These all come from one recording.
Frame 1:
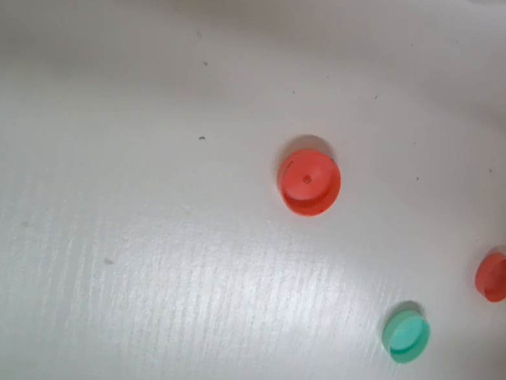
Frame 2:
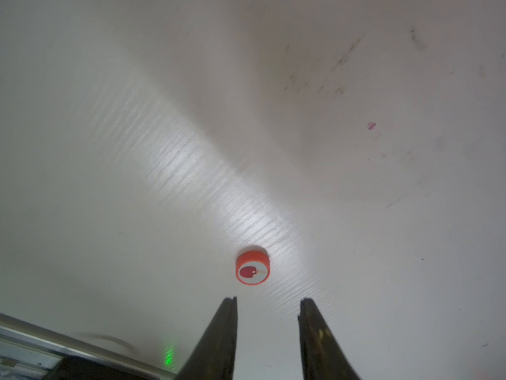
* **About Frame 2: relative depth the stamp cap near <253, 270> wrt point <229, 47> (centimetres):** 6
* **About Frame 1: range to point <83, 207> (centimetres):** 17
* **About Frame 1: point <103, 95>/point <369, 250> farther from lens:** point <369, 250>
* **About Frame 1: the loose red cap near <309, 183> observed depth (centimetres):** 19
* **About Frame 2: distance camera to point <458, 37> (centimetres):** 10
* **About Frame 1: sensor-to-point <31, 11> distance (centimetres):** 15
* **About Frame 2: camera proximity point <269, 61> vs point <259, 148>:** point <269, 61>
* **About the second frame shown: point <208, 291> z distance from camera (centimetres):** 18
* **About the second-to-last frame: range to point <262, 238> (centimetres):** 19
